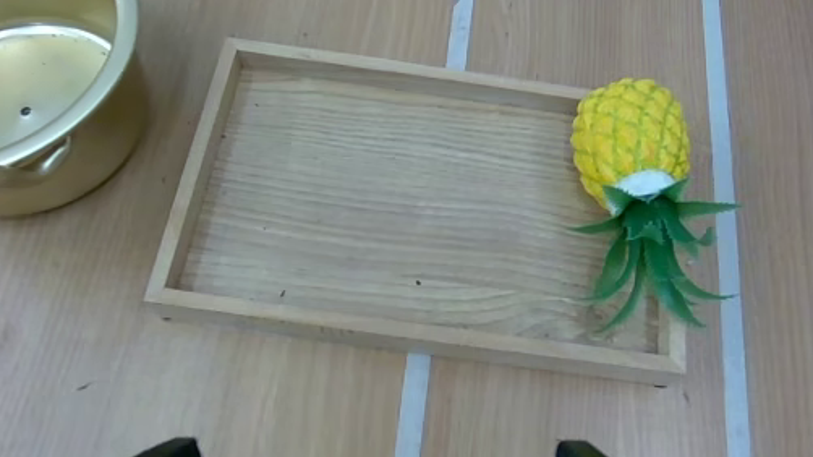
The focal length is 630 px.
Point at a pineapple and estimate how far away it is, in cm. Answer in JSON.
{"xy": [629, 138], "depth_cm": 29.8}
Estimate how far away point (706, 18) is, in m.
0.410
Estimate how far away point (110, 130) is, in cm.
31.3
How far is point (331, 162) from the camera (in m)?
0.345
